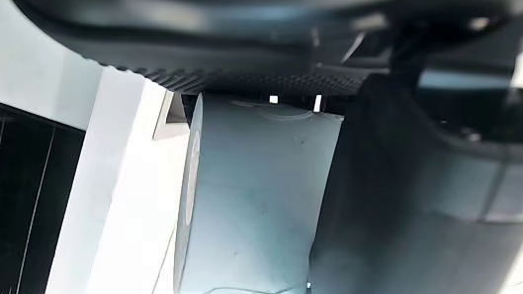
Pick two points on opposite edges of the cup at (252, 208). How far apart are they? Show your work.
True span ≈ 6.0 cm
Endpoints: (239, 291), (269, 104)
Apparent span = sqrt((269 - 239)^2 + (291 - 104)^2) = 189 px
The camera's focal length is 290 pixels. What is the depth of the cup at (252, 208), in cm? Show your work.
Distance from the camera = focal length * true span / apparent span = 290 * 6.0 / 189 = 9.2 cm
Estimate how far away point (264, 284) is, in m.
0.09
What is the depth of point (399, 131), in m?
0.05
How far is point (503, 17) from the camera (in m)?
0.04
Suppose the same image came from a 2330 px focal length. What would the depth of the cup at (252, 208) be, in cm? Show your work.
Distance from the camera = focal length * true span / apparent span = 2330 * 6.0 / 189 = 74.0 cm
